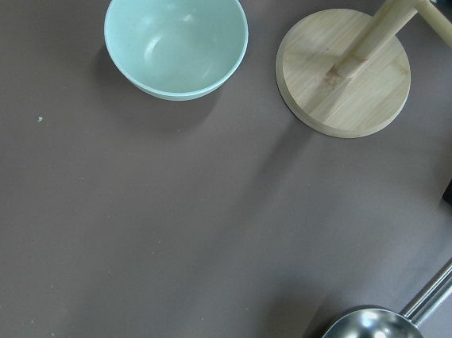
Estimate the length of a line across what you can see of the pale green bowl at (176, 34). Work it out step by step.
Physical span: about 13.1 cm
Opposite edges: (105, 40), (247, 40)
Span in the image = 247 - 105 = 142 px
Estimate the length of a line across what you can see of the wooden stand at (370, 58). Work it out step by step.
Physical span: about 13.2 cm
Opposite edges: (353, 10), (393, 119)
Span in the image = sqrt((393 - 353)^2 + (119 - 10)^2) = 116 px
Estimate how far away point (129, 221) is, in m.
0.359
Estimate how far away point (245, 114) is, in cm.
39.1
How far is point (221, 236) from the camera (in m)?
0.362
